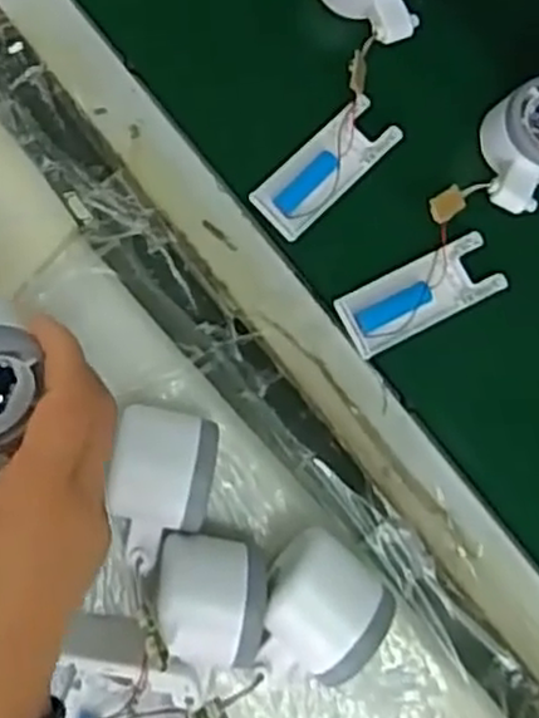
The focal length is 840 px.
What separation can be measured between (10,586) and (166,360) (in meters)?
0.223

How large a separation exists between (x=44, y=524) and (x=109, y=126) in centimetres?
29.0

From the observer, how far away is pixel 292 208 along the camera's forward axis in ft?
1.739

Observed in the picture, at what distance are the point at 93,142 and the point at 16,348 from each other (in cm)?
22.8

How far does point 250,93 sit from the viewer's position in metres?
0.594

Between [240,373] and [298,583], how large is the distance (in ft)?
0.386

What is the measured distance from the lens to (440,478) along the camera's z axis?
1.795ft

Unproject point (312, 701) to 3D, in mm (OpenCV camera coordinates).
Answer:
(19, 175, 511)

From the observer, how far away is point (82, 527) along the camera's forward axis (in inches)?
12.76

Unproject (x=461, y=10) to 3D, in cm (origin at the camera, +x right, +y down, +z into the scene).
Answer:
(14.3, -25.7, 60.4)

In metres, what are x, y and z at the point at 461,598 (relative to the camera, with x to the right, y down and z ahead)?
(0.105, 0.128, 0.540)

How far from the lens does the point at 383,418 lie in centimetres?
53.9

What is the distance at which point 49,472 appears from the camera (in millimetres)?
316

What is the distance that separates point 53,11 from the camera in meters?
0.507

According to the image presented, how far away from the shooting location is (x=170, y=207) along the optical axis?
0.521m

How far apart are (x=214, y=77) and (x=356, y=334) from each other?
22.4 cm

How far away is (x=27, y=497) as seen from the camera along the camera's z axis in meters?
0.312
